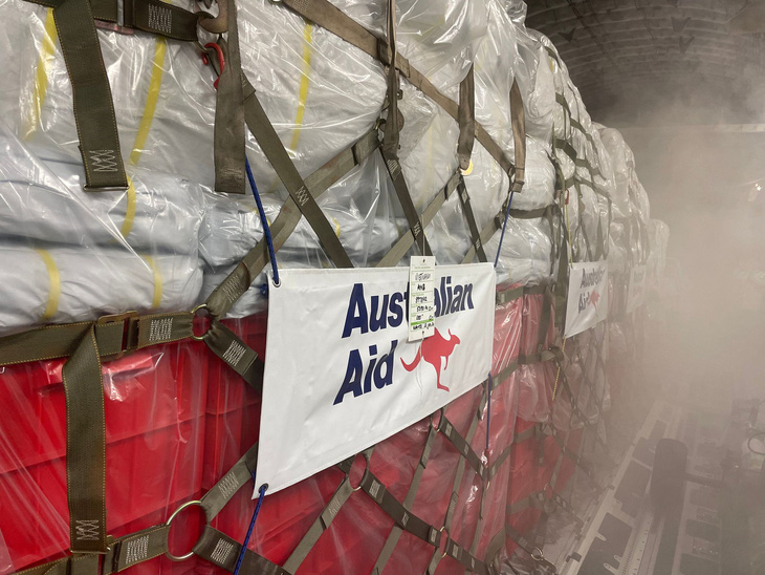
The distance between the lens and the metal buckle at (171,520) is 1.08m.
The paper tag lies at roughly 1.67m from the camera.
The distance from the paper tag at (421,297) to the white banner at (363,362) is 0.31m.
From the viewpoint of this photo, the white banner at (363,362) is 1.45m away.
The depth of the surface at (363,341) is 1.44m.
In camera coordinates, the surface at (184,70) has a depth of 1.05m.
